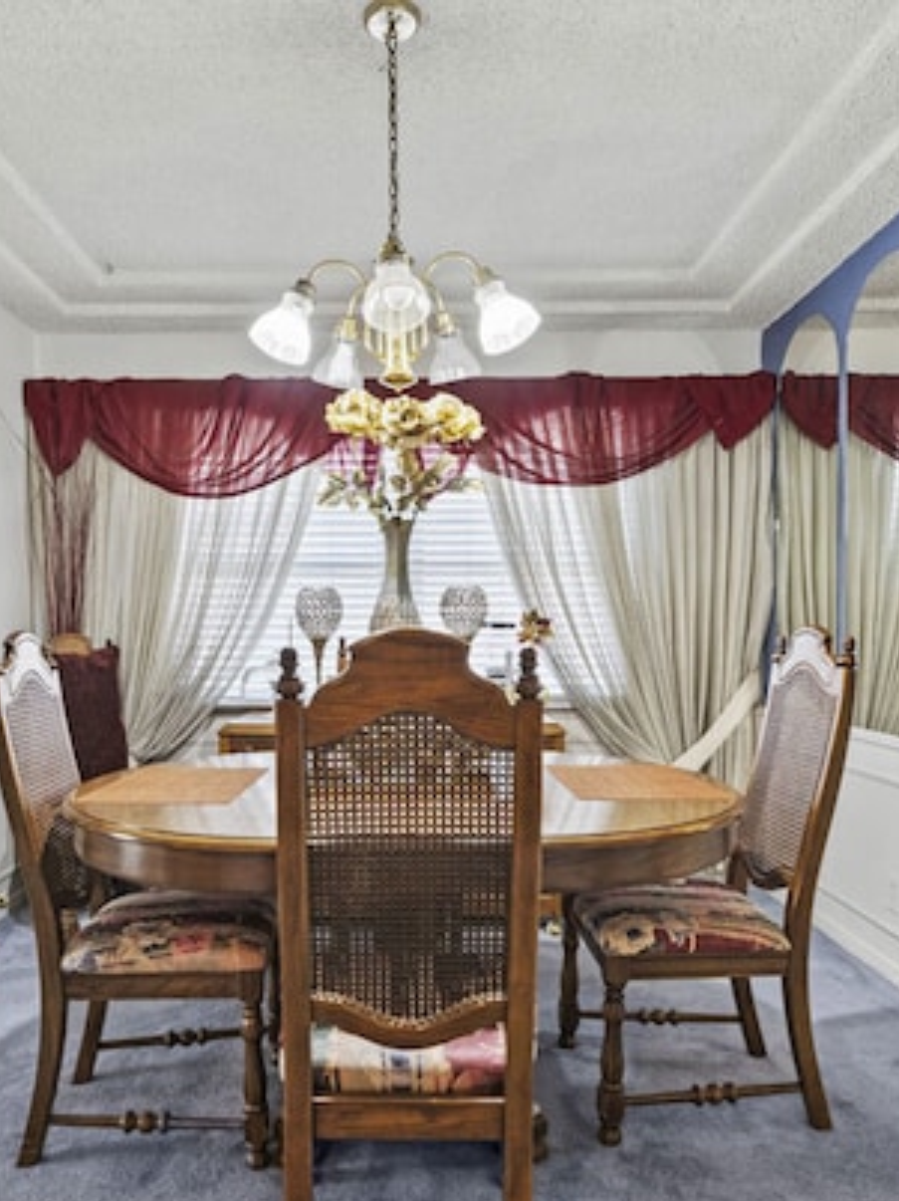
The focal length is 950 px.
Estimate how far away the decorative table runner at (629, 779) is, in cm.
231.7
